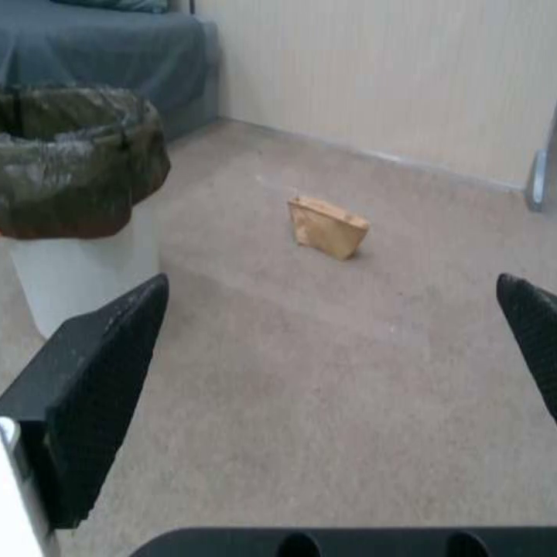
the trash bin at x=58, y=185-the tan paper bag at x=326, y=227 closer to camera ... trash bin
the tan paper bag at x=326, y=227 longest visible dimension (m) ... 0.185
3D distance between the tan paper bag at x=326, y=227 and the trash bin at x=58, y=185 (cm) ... 54.1
